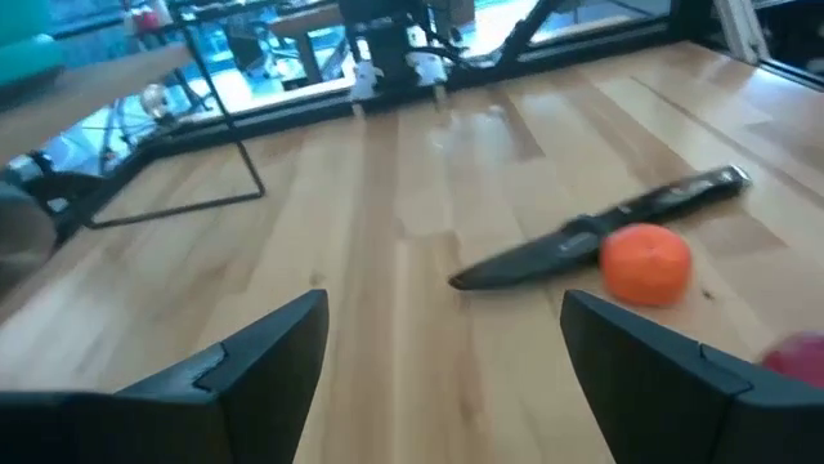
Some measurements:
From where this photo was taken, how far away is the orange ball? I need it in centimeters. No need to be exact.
about 20 cm

